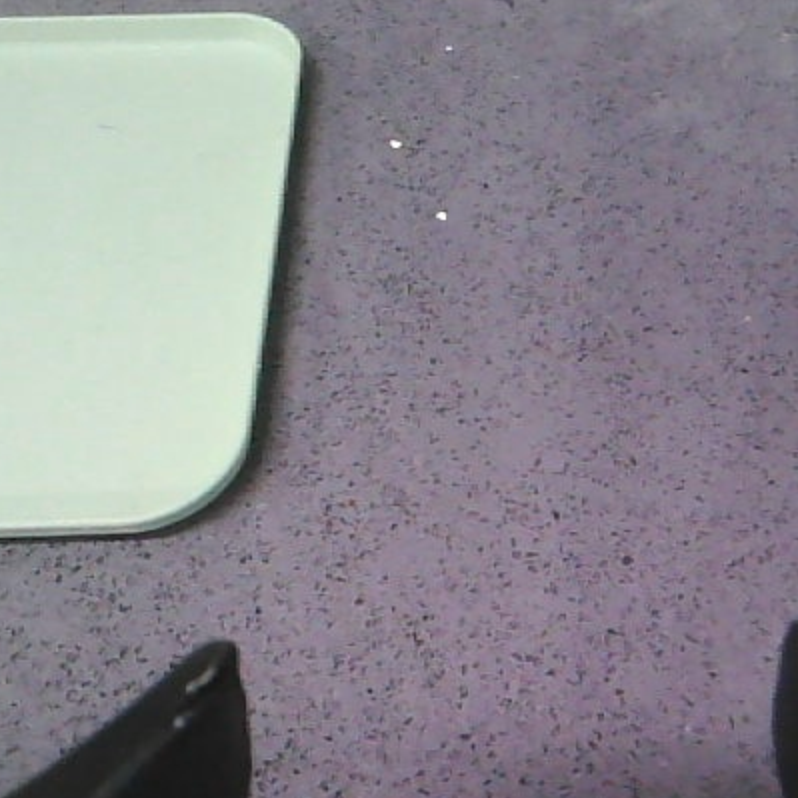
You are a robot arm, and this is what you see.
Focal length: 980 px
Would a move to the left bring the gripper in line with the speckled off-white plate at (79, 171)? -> Yes
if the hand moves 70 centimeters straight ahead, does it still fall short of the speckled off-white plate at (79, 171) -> No
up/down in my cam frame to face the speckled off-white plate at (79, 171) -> Up
